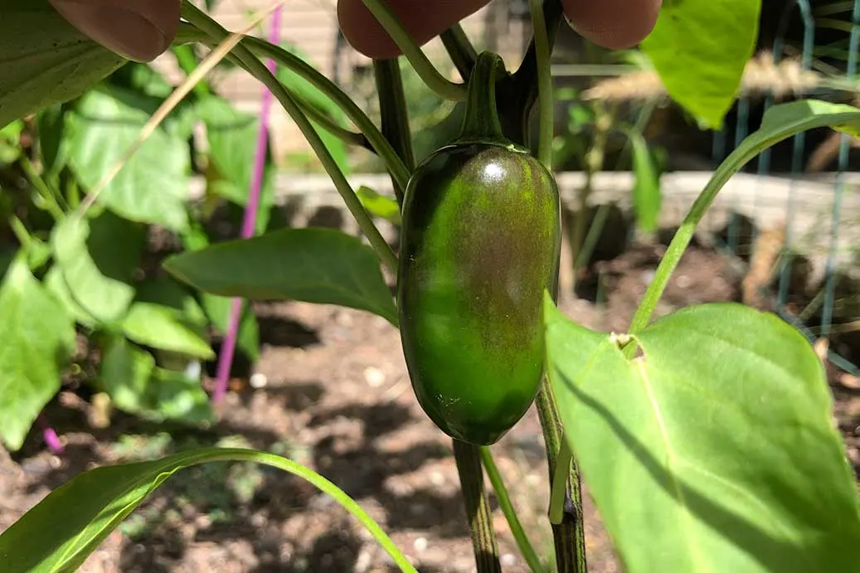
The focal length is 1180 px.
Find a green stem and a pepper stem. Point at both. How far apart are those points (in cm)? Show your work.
Green stem: pixel (318, 84), depth ≈ 22.9 cm
Pepper stem: pixel (483, 100), depth ≈ 20.9 cm
Offset in the image plane ≈ 3.2 cm
Depth offset = 22.9 - 20.9 = 2.0 cm
Straight-line distance = √(offset in the image plane² + depth offset²) = √(3.2² + 2.0²) = 3.8 cm
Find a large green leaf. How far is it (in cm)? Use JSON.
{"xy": [292, 269], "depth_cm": 27.8}
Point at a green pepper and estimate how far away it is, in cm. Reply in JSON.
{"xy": [477, 273], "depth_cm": 20.1}
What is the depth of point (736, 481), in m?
0.17
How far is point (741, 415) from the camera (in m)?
0.17
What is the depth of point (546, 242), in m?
0.21
